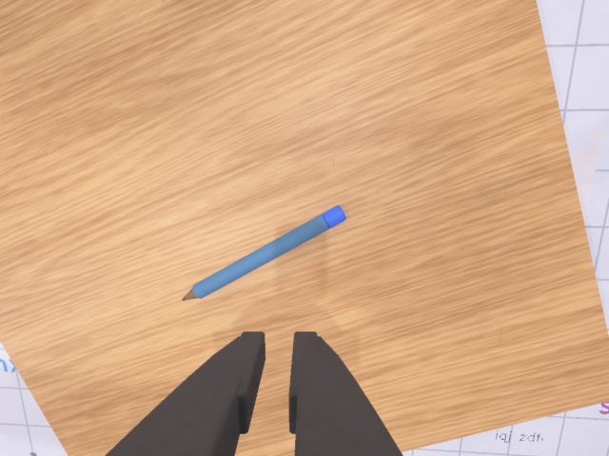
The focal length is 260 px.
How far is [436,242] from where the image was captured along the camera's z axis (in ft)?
0.53

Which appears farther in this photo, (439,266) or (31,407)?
(31,407)

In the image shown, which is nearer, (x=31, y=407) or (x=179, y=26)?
(x=179, y=26)

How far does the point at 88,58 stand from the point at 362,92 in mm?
166

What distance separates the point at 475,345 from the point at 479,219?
0.09m

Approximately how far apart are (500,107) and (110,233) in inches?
10.01

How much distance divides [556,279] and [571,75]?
0.12m

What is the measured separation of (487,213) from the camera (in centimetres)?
15.7

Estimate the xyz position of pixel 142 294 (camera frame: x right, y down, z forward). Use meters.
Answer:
(-0.113, 0.046, 0.179)

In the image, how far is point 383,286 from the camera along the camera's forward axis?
16.9 cm

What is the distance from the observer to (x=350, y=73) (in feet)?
0.49

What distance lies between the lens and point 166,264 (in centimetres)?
17.4

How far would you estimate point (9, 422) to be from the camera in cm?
20.8

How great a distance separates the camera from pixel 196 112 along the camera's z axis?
0.16 metres

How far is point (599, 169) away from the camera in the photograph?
15.2 centimetres

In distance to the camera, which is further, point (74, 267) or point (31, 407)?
point (31, 407)

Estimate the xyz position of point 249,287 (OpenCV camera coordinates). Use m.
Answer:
(-0.037, 0.040, 0.174)

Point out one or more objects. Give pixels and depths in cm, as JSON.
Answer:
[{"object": "pen", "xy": [267, 253], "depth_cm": 15.8}]
